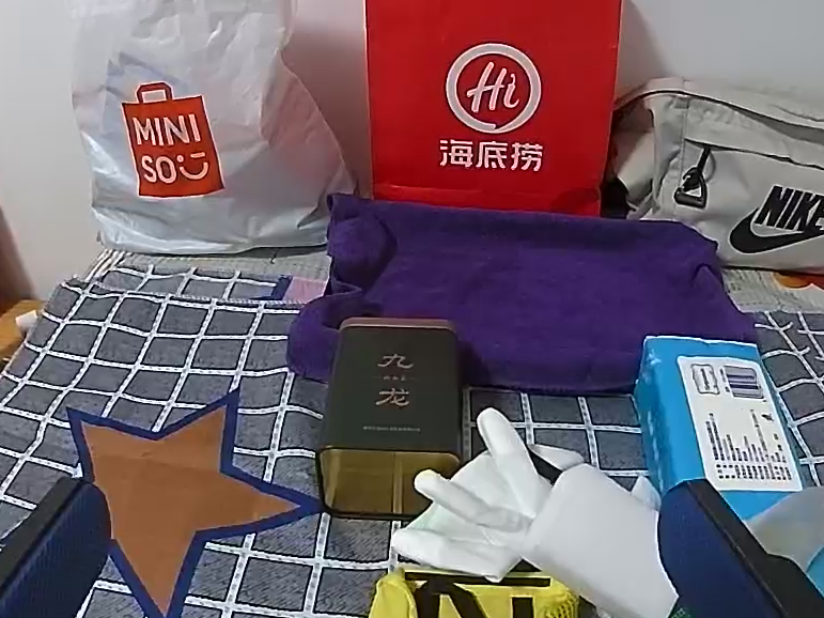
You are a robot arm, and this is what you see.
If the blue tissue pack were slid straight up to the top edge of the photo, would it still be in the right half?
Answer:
Yes.
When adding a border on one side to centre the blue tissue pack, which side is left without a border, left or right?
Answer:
Left.
